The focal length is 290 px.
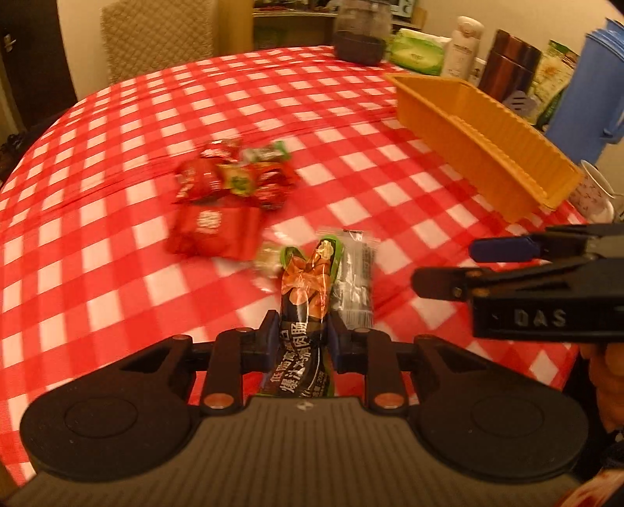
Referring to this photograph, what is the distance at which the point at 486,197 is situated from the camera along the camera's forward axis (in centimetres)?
28.8

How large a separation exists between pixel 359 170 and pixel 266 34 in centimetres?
131.4

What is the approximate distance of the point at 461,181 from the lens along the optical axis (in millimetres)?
307

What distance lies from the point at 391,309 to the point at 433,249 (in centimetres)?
7.6

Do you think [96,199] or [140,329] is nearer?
[140,329]

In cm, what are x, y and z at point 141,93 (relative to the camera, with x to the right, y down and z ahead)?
(-29.1, -27.5, 41.1)

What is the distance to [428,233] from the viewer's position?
0.249 metres

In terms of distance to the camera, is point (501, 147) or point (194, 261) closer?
point (194, 261)

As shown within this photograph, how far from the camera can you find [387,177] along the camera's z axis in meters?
0.293

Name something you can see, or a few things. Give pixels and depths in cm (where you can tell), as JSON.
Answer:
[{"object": "clear-and-dark wrapped packet", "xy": [355, 284]}, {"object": "white bottle", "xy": [461, 48], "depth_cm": 44.8}, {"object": "orange tray", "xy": [479, 155], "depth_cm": 26.1}, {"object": "long dark sausage snack", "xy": [307, 296], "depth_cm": 14.9}, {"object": "bench", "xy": [116, 273], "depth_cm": 19.8}, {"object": "dark jar", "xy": [360, 37], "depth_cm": 49.0}]

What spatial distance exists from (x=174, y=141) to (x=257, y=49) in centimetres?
118.9

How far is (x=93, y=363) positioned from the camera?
0.152m

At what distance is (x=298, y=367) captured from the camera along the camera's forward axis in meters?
0.128

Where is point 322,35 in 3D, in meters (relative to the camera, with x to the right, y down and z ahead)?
(0.100, -1.125, 1.258)

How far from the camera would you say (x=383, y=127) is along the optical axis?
1.182 ft

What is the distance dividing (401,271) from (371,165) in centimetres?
13.4

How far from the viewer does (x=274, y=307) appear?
0.641 feet

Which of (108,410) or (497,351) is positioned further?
(497,351)
